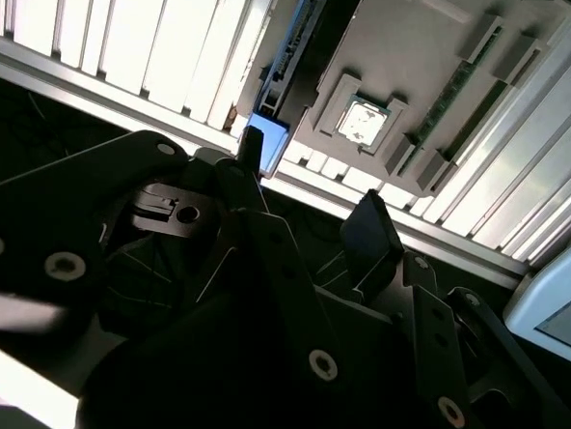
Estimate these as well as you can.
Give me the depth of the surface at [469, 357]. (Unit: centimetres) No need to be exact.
about 10 cm

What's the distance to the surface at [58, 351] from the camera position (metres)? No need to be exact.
about 0.06 m

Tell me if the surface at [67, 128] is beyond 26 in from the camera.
yes

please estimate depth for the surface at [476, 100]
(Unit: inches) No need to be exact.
about 13 in

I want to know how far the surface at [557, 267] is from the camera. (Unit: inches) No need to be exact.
about 15 in

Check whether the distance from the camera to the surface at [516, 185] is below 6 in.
no

